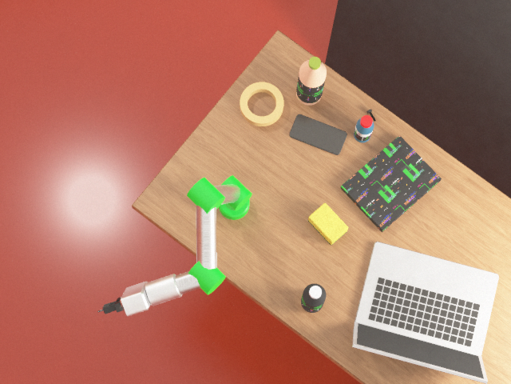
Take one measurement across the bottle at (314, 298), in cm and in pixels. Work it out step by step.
Physical size ≈ 5.3 cm
Endpoints: (303, 294), (323, 301)
Apparent size = √((323 - 303)² + (301 - 294)²) = 21 px
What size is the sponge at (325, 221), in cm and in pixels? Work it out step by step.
Physical size ≈ 9.3 cm
Endpoints: (315, 210), (340, 237)
Apparent size = √((340 - 315)² + (237 - 210)²) = 37 px
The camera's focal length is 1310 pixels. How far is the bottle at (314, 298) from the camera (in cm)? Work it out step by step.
Distance from the camera = focal length × physical size / apparent size = 1310 × 5.3 / 21 = 330.6 cm
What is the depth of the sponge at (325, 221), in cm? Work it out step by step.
Distance from the camera = focal length × physical size / apparent size = 1310 × 9.3 / 37 = 329.3 cm
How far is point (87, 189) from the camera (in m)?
4.344
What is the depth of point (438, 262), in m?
3.321
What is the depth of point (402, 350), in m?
3.127
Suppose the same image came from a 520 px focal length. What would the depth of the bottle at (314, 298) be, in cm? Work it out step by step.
Distance from the camera = focal length × physical size / apparent size = 520 × 5.3 / 21 = 131.2 cm
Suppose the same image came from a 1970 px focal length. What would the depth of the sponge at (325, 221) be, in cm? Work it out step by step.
Distance from the camera = focal length × physical size / apparent size = 1970 × 9.3 / 37 = 495.2 cm
